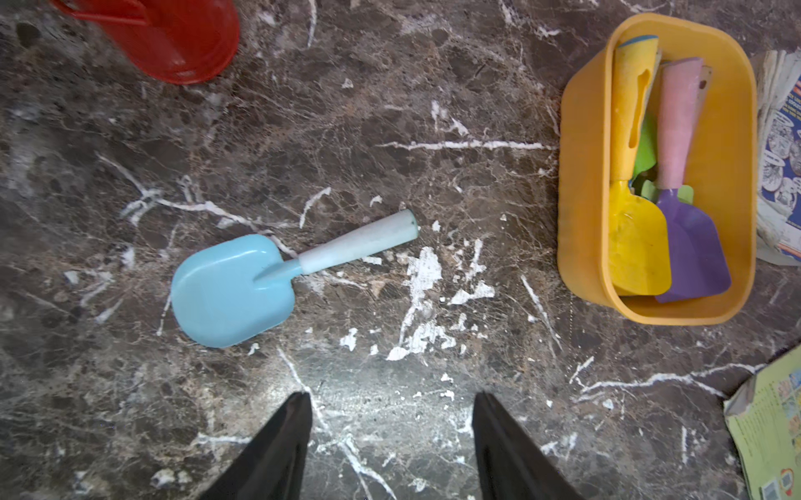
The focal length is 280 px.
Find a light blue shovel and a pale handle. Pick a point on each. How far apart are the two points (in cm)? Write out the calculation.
Light blue shovel: at (232, 292), depth ≈ 22.6 cm
Pale handle: at (390, 231), depth ≈ 23.0 cm
Offset across the image ≈ 13.5 cm
Depth offset = 23.0 - 22.6 = 0.4 cm
Total distance = √(offset across the image² + depth offset²) = √(13.5² + 0.4²) = 13.5 cm
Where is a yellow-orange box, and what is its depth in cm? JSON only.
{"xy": [721, 162], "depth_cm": 27.4}
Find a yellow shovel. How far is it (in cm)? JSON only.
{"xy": [638, 226], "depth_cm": 25.8}
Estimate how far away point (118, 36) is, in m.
0.182
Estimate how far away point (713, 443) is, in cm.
32.5
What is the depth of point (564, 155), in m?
0.277
